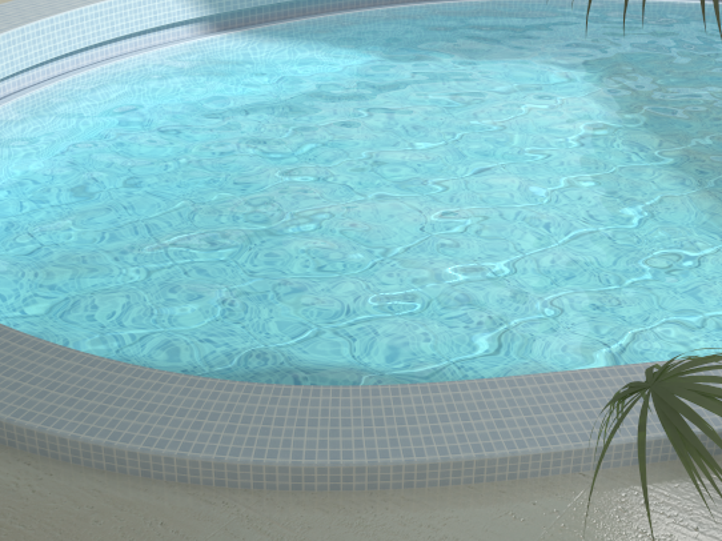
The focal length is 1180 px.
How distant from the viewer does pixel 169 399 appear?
307cm

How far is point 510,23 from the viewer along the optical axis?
752cm

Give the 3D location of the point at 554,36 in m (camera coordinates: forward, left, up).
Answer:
(7.29, -1.20, 1.44)

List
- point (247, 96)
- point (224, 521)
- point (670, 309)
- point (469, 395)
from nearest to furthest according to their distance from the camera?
point (224, 521), point (469, 395), point (670, 309), point (247, 96)

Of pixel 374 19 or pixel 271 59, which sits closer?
pixel 271 59

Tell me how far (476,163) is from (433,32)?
2084 millimetres

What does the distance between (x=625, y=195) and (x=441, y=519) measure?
2727 mm

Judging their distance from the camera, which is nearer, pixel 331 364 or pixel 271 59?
pixel 331 364

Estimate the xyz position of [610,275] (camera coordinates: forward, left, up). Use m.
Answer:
(4.46, -0.95, -0.02)

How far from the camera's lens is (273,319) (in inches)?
162

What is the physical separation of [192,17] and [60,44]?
0.94m

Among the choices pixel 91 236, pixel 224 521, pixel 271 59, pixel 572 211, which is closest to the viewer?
pixel 224 521

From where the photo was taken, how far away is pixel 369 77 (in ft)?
21.3

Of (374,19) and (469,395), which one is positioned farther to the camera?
(374,19)

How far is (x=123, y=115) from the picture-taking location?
5.87 meters

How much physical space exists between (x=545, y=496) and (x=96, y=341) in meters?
1.76

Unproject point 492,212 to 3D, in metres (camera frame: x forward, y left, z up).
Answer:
(4.95, -0.55, 0.24)

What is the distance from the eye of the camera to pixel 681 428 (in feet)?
6.07

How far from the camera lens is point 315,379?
3788mm

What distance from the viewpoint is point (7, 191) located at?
199 inches

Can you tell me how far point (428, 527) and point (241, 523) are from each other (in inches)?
17.1

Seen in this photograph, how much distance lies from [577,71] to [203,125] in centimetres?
223

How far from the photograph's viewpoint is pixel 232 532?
2730mm
